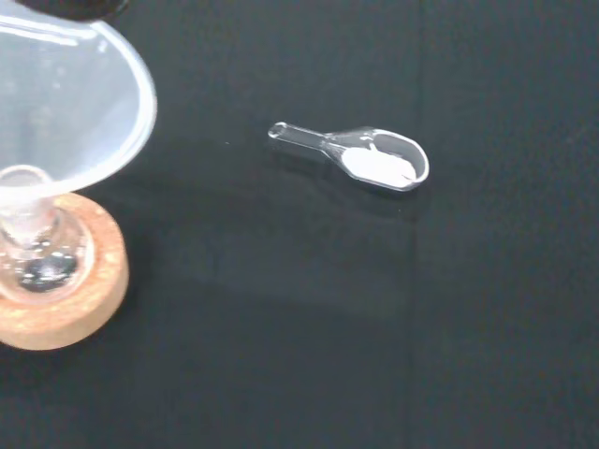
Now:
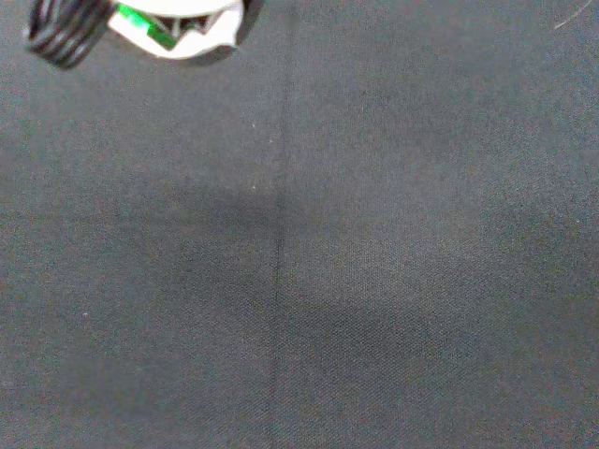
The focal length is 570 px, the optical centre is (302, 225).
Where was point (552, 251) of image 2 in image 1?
[558, 263]
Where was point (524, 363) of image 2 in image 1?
[539, 318]
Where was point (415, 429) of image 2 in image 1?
[483, 342]
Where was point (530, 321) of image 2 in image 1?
[543, 298]
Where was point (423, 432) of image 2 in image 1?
[487, 344]
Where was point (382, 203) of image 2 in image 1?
[470, 224]
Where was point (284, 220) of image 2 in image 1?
[418, 225]
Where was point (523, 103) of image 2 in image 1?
[549, 178]
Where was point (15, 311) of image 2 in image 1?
[280, 252]
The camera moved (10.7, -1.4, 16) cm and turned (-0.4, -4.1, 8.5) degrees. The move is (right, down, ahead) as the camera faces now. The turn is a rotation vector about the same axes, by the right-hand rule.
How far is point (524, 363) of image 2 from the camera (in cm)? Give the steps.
Same point in image 1: (539, 318)
Lens distortion: small
Corrected for the turn = (539, 318) rotated by (0.4, 4.1, -8.5) degrees = (599, 277)
Parallax in y = 277 − 363 = -86 px
Pixels from centre = 277 − 225 = 52 px
Depth = (focal length × move down − pixels from centre × move ahead) ÷ parallax = (570 × (-1.4) − 52 × 16) ÷ (-86) = (-798 − 832) ÷ (-86) = -1630 ÷ (-86) = 19.0 cm
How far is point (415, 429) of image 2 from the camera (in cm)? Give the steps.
Same point in image 1: (483, 342)
Lens distortion: small
Corrected for the turn = (483, 342) rotated by (0.4, 4.1, -8.5) degrees = (544, 309)
Parallax in x = 544 − 415 = 129 px
Pixels from centre = 544 − 302 = 242 px
Depth = (focal length × move right − pixels from centre × move ahead) ÷ parallax = (570 × 10.7 − 242 × 16) ÷ 129 = (6099 − 3872) ÷ 129 = 2227 ÷ 129 = 17.3 cm
